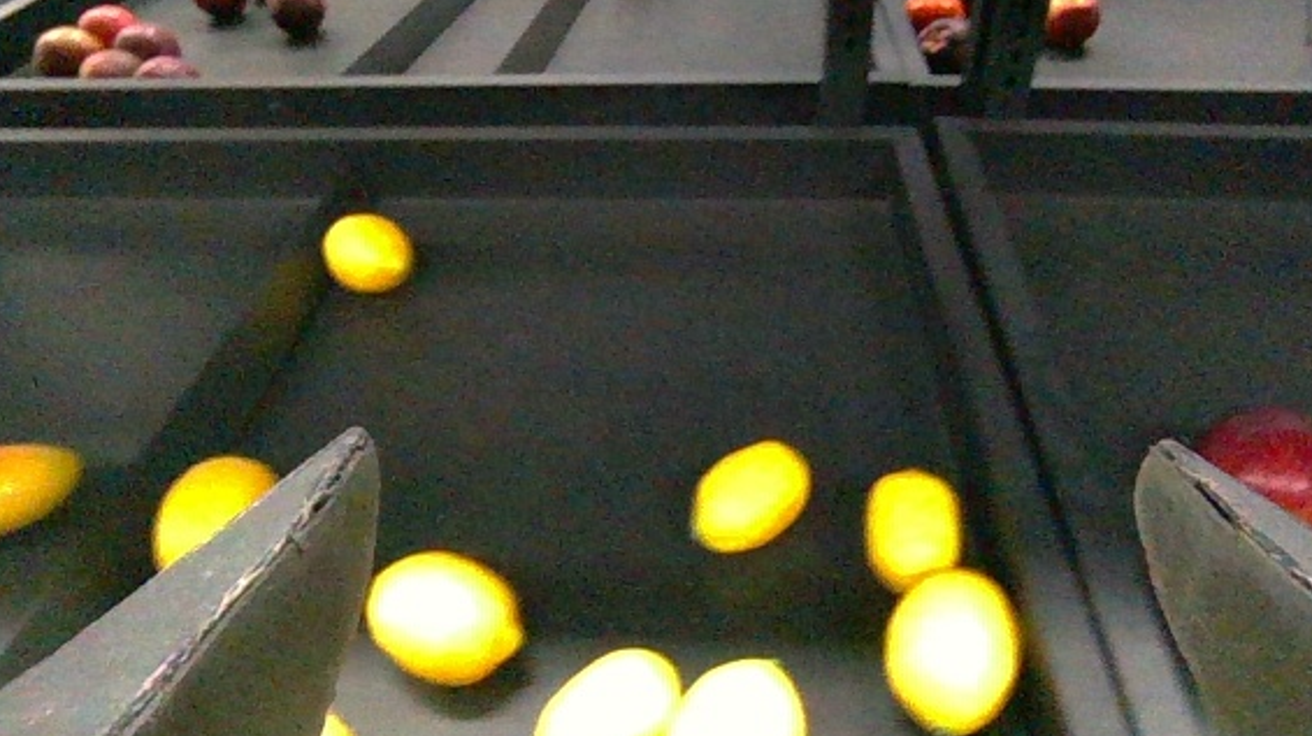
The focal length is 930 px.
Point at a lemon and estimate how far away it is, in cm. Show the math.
Location: (755, 488)
Opposite edges: (702, 544), (796, 450)
Apparent span = sqrt((796 - 702)^2 + (544 - 450)^2) = 133 px
True span ≈ 8.6 cm
Distance = focal length * true span / apparent span = 930 * 8.6 / 133 = 60.1 cm
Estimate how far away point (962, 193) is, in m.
0.801
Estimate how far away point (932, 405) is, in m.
0.685
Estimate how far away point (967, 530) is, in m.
0.576
